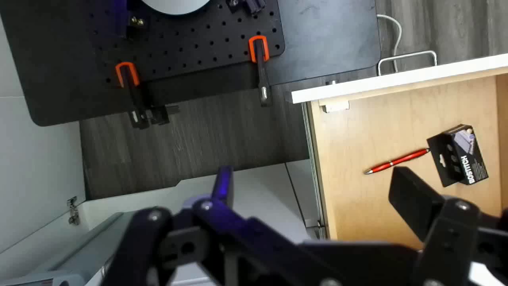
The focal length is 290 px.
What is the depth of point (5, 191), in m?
0.864
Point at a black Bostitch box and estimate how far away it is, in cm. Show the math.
Pixel: (460, 157)
Edges: (447, 130), (468, 185)
Apparent size = √((468 - 447)² + (185 - 130)²) = 59 px
Real size ≈ 11.2 cm
Depth = focal length × real size / apparent size = 290 × 11.2 / 59 = 55.1 cm
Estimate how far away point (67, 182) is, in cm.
117.2
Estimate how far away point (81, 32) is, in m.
0.484
